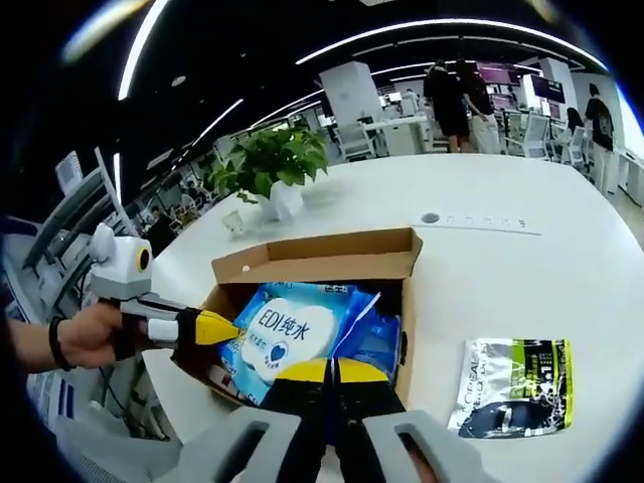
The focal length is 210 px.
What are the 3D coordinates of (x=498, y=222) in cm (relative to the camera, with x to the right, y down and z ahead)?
(33.9, -7.2, 33.2)

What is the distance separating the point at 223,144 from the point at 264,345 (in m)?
6.452

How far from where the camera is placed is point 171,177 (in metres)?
4.313

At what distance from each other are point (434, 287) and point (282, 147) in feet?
1.704

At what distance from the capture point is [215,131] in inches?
178.73

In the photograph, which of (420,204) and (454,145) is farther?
(454,145)

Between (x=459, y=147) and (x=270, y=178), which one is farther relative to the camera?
(x=459, y=147)

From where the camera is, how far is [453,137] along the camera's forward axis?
2030 mm

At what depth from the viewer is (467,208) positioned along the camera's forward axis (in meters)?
0.402

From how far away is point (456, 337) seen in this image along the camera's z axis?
212mm

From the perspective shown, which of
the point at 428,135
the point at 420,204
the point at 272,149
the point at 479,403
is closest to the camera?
the point at 479,403

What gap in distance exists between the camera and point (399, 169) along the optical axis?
2.399 feet

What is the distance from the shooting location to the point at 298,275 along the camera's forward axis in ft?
0.931

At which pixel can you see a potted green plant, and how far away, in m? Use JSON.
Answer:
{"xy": [270, 166], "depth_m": 0.545}

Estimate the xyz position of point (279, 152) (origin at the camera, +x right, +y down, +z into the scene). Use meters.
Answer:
(-0.150, -0.303, 0.542)

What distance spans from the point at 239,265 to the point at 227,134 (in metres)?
6.252

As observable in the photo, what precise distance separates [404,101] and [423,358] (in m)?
5.684

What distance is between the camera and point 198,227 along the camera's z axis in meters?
1.153
